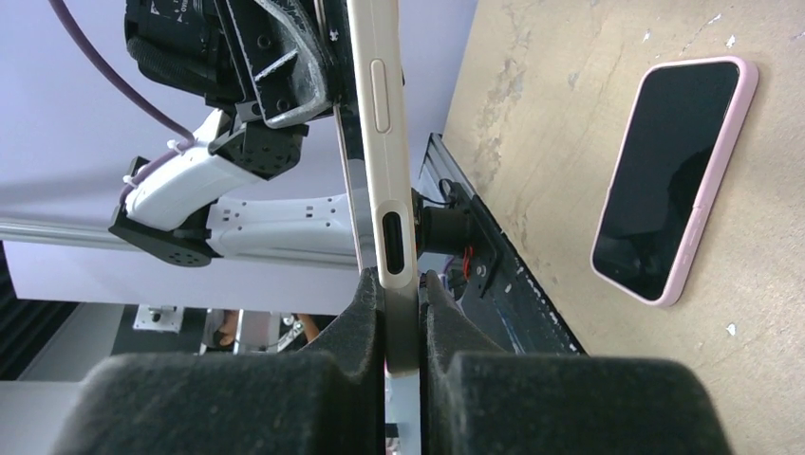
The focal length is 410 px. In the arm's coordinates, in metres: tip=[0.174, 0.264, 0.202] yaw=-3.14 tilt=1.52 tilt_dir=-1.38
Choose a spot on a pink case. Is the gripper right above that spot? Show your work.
Pink case: at (747, 70)
Going straight down, the gripper lands at: (801, 311)
Offset right in the image ≈ 0.032 m (measured parallel to the ground, though from here the point appears left of the landing spot)
Offset up in the image ≈ 0.121 m
Image right, in the arm's axes = (cos(yaw), sin(yaw)) = (cos(-3.14), sin(-3.14)) = (-1.000, -0.002)
Image up, in the arm's axes = (-sin(yaw), cos(yaw)) = (0.002, -1.000)
Move = offset right × image right + offset up × image up = 0.032 × (-1.000, -0.002) + 0.121 × (0.002, -1.000) = (-0.032, -0.121) m
Target = tip + move = (0.174, 0.264) + (-0.032, -0.121) = (0.142, 0.143) m
Length of the move = √((-0.032)² + (-0.121)²) = 0.125 m
Lined up (within 0.02 m)? 0.125 ≥ 0.02, so no
